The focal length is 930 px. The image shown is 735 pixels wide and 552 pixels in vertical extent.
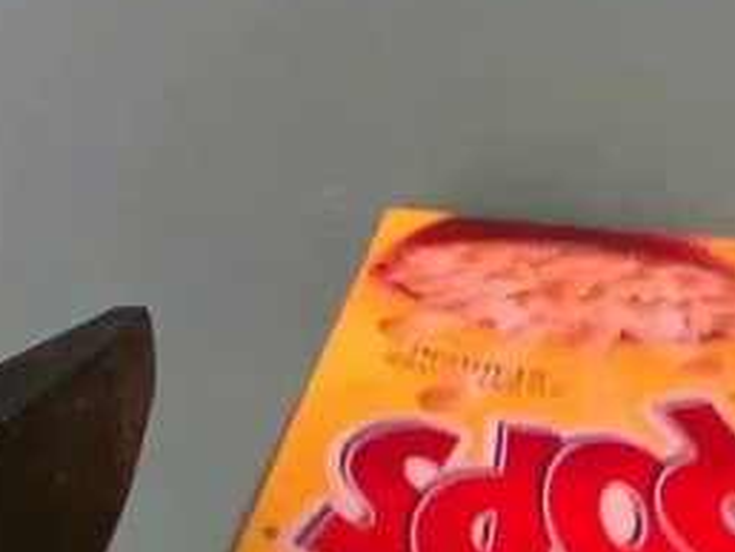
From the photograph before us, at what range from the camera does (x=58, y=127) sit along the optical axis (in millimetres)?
192

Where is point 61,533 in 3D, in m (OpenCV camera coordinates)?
(-0.028, 0.024, 0.090)

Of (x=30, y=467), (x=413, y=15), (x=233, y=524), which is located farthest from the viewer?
(x=233, y=524)

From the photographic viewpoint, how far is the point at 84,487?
0.094 meters

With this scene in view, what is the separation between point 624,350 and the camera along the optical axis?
138mm

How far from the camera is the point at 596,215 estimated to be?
0.180 metres

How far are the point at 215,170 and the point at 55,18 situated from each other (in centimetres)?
4.2

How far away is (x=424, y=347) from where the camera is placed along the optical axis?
0.137 metres

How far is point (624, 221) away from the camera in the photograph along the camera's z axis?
18.0 cm

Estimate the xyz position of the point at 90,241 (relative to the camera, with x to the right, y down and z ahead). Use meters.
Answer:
(-0.059, -0.008, 0.204)

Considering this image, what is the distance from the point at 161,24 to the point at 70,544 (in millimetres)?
113

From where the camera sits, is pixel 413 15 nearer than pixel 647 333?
No

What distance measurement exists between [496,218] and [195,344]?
75mm

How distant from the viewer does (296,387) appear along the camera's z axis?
0.214m

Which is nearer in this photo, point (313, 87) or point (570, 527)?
point (570, 527)

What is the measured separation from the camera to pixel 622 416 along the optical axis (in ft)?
0.405

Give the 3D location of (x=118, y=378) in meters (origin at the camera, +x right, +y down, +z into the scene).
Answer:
(-0.025, 0.010, 0.099)

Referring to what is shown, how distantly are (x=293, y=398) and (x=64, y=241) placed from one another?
0.061 meters

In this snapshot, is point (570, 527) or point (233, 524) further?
point (233, 524)

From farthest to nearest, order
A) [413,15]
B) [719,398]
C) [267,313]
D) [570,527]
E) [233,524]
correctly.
[233,524]
[267,313]
[413,15]
[719,398]
[570,527]

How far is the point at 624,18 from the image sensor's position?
16.1 cm

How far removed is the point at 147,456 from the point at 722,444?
152mm

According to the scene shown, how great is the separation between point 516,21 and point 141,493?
0.488 ft
